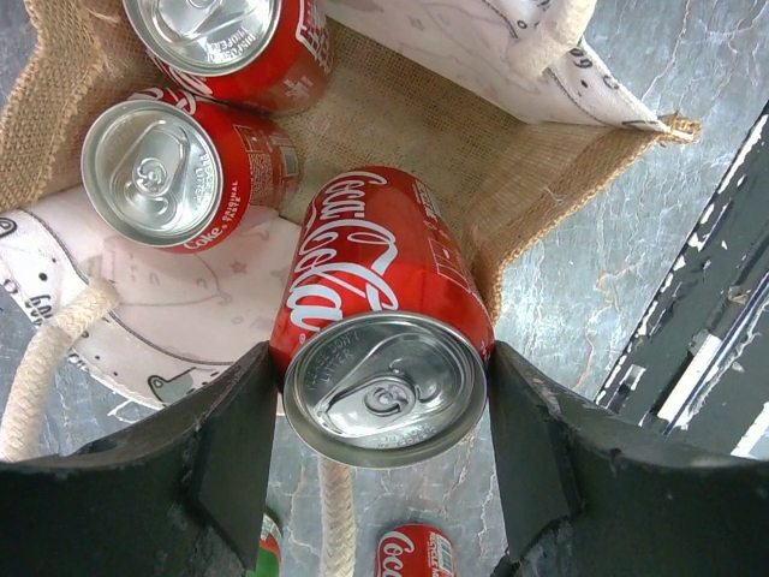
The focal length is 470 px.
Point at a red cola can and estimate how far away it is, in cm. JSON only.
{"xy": [180, 167], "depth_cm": 17.2}
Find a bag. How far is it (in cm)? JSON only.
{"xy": [471, 155], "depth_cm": 27.9}
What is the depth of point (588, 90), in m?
0.14
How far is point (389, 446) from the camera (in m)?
0.13
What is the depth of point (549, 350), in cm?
32.5
